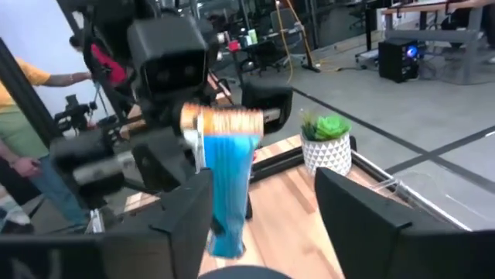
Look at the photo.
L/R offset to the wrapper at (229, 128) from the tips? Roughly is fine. left by 18 mm
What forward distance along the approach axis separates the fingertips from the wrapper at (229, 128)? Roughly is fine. 16 mm
